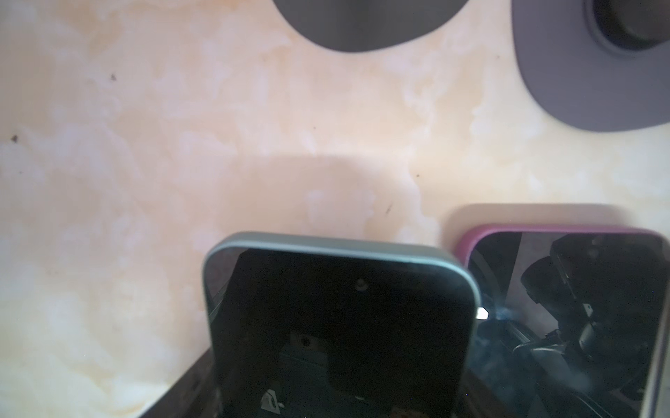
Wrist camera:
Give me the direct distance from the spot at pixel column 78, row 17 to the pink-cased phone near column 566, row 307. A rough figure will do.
The spot at pixel column 78, row 17 and the pink-cased phone near column 566, row 307 are 21 centimeters apart.

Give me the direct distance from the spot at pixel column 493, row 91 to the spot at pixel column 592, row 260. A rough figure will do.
The spot at pixel column 493, row 91 and the spot at pixel column 592, row 260 are 7 centimeters apart.

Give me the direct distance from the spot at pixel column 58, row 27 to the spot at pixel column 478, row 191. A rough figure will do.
The spot at pixel column 58, row 27 and the spot at pixel column 478, row 191 are 17 centimeters apart.

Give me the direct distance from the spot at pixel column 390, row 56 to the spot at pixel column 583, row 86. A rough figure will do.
The spot at pixel column 390, row 56 and the spot at pixel column 583, row 86 are 7 centimeters apart.

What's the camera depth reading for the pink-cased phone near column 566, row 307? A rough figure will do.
Relative to the camera, the pink-cased phone near column 566, row 307 sits at a depth of 9 centimeters.

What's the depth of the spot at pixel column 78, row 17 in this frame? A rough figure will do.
Relative to the camera, the spot at pixel column 78, row 17 sits at a depth of 9 centimeters.

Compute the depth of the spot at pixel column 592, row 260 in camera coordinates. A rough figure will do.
The camera depth at the spot at pixel column 592, row 260 is 8 centimeters.

